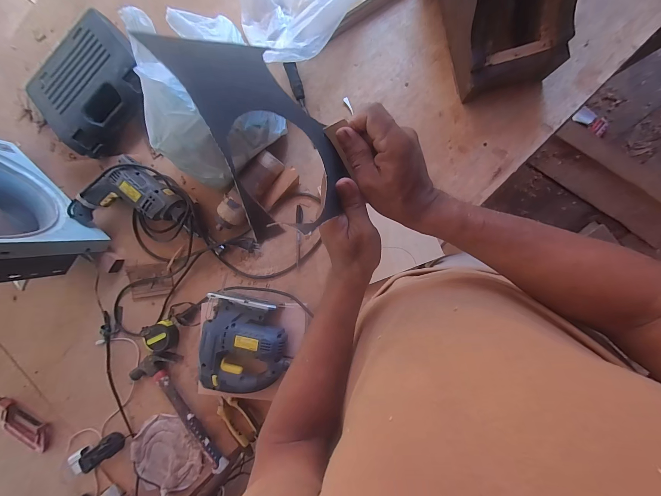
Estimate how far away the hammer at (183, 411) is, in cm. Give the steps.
Opposite edges: (140, 362), (228, 463)
Real size across the line of sight ≈ 32.9 cm
Size in the image = √((228 − 140)² + (463 − 362)²) = 134 px
Focal length ≈ 280 px
Depth = focal length × real size / size in the image = 280 × 32.9 / 134 = 68.7 cm
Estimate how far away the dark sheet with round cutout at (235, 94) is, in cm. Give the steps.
Opposite edges: (189, 39), (309, 233)
Real size across the line of sight ≈ 20.2 cm
Size in the image = √((309 − 189)² + (233 − 39)²) = 228 px
Depth = focal length × real size / size in the image = 280 × 20.2 / 228 = 24.8 cm
